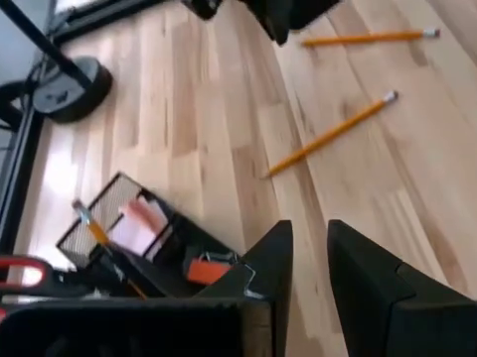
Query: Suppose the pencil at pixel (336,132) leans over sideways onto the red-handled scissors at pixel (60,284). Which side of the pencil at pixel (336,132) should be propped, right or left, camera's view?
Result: left
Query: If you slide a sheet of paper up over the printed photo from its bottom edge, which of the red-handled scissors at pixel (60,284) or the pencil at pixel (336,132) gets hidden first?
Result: the red-handled scissors
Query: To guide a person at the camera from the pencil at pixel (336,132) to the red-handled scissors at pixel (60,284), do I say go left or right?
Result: left
